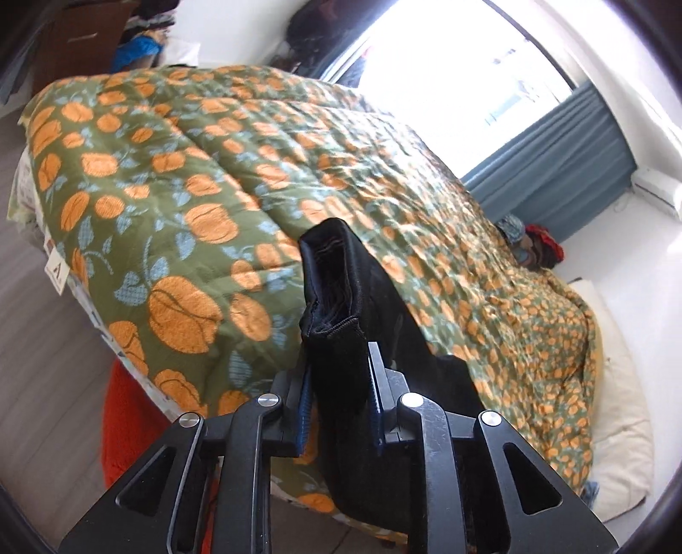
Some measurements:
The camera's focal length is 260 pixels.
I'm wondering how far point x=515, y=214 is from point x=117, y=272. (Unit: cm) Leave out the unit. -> 291.0
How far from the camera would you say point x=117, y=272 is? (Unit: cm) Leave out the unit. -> 12.8
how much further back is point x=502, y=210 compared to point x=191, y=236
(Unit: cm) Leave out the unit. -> 192.5
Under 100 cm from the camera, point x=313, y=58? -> No
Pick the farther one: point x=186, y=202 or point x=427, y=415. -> point x=186, y=202
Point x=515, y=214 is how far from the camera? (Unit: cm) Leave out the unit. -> 217.4
